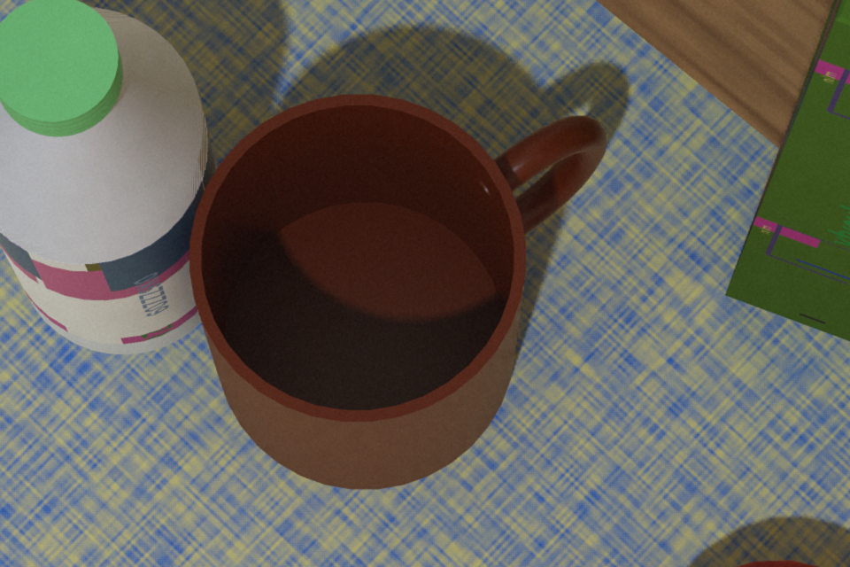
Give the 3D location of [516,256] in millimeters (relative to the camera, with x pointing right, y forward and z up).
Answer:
(23, 837, 7)

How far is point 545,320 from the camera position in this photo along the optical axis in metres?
0.940

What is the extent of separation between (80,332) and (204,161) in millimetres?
105

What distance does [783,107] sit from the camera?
953 millimetres

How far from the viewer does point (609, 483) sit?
3.049 ft

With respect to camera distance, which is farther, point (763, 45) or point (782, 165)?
point (763, 45)

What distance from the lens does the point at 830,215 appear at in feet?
2.705

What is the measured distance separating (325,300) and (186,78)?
137 millimetres

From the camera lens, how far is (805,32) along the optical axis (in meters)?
0.958

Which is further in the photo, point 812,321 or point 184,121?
point 812,321

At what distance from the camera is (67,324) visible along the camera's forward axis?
2.990 ft

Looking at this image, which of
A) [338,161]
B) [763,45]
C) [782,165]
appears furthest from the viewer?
[763,45]

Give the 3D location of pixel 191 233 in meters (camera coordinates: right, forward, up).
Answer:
(-0.059, 0.838, 0.013)

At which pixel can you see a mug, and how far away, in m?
(373, 280), 0.938 m

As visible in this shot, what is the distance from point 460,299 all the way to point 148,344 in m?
0.089

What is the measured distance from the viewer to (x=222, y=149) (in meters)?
0.951

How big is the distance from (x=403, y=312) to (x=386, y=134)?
0.081 metres

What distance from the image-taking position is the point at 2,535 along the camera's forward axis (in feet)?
3.038
